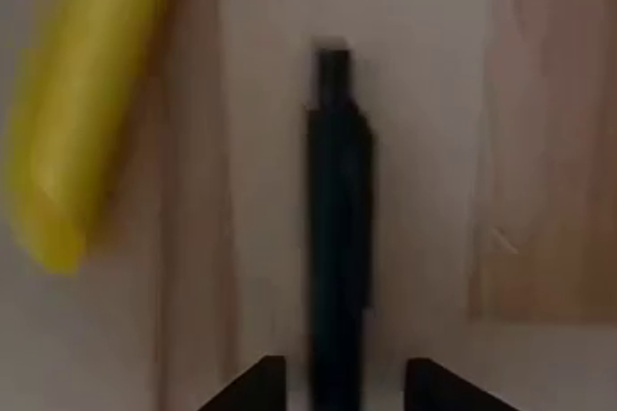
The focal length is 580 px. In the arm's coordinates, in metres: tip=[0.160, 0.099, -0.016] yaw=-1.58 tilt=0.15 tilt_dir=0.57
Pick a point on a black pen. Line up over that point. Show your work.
Black pen: pixel (337, 231)
Going straight down, the gripper lands at: (357, 389)
Gap right in the image ≈ -0.004 m
Gap up in the image ≈ 0.031 m
Image right, in the arm's axes = (cos(yaw), sin(yaw)) = (cos(-1.58), sin(-1.58)) = (-0.009, -1.000)
Image up, in the arm's axes = (-sin(yaw), cos(yaw)) = (1.000, -0.009)
Move = gap right × image right + gap up × image up = -0.004 × (-0.009, -1.000) + 0.031 × (1.000, -0.009) = (0.031, 0.004) m
New position = tip + move = (0.160, 0.099) + (0.031, 0.004) = (0.191, 0.103) m
Distance to move = √(0.031² + 0.004²) = 0.031 m
Lined up already (within 0.02 m)? 0.031 ≥ 0.02, so no
